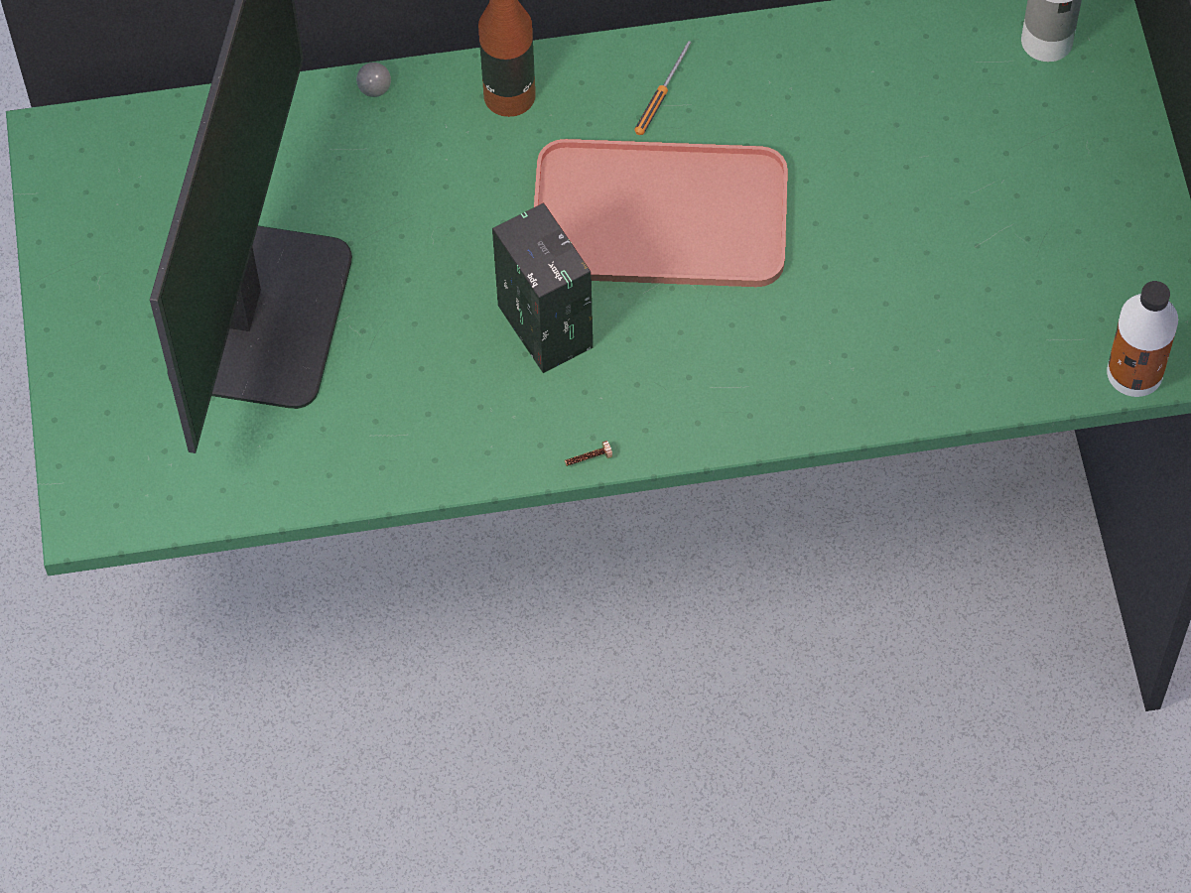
[INFO] distance from camera to the screwdriver at <658, 97>: 3.83 m.
[INFO] spatial distance the bottle at <1142, 341> to the spot at pixel <168, 321>: 1.04 m.
[INFO] Euclidean distance the spot at pixel <466, 229> to the bolt at <592, 454>: 0.33 m.
[INFO] nearer to lens (the spot at pixel <788, 517> / the bolt at <592, 454>): The bolt at <592, 454>.
[INFO] distance from camera to the bottle at <1142, 341>: 3.55 m.
[INFO] the spot at pixel <466, 229> distance to camera: 3.76 m.
